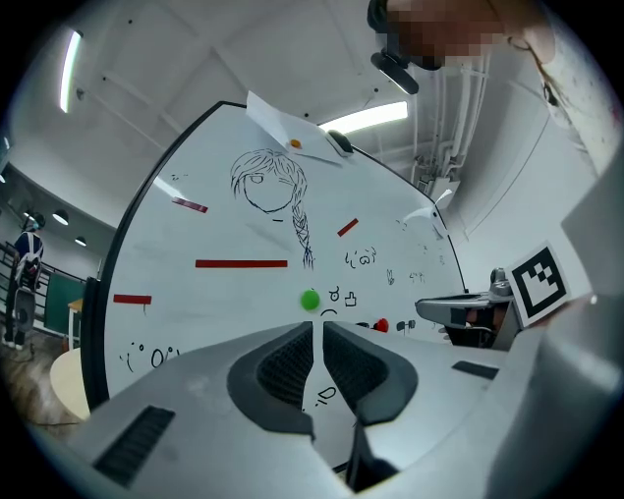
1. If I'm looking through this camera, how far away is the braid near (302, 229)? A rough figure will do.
Somewhere near 0.26 m.
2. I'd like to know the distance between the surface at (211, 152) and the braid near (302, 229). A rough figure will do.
They're about 0.25 m apart.
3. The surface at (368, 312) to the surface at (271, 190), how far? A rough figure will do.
Around 0.30 m, point to point.
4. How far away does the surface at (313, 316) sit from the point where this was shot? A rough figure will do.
It's about 0.21 m away.
